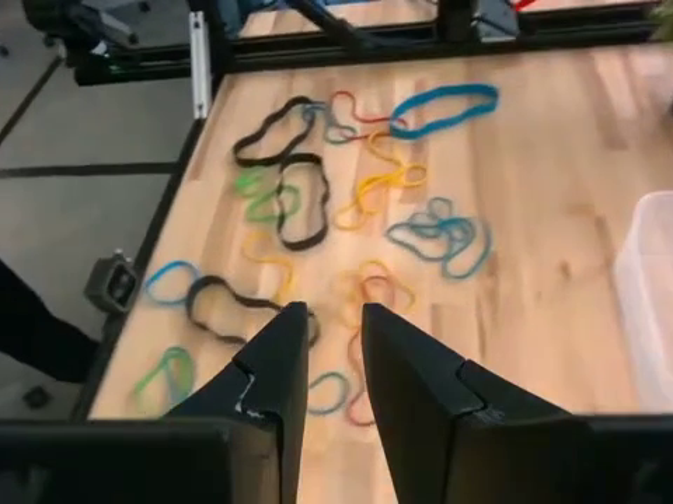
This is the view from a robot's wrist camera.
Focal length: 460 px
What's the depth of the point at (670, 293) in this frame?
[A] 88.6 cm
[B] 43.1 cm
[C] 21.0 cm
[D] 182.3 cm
B
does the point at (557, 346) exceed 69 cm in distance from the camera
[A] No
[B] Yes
A
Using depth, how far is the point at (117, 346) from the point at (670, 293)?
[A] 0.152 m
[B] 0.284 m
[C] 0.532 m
C
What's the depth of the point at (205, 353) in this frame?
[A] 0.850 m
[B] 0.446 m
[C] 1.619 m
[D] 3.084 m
B
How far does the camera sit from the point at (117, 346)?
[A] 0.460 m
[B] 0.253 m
A
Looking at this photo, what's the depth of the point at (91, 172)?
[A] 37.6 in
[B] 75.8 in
B
